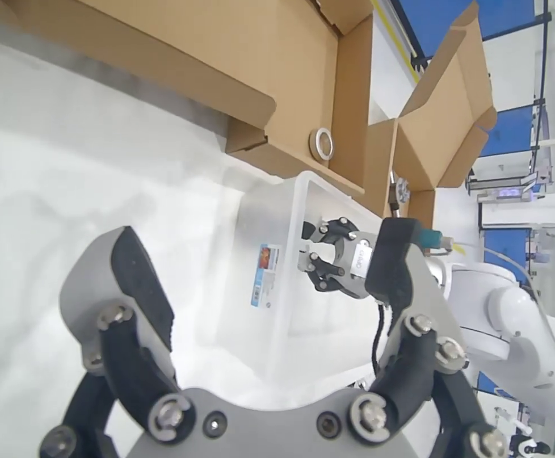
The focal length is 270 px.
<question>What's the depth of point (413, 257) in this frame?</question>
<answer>111 mm</answer>
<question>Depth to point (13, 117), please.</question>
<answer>172 mm</answer>
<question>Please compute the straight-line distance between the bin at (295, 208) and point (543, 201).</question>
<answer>6096 mm</answer>
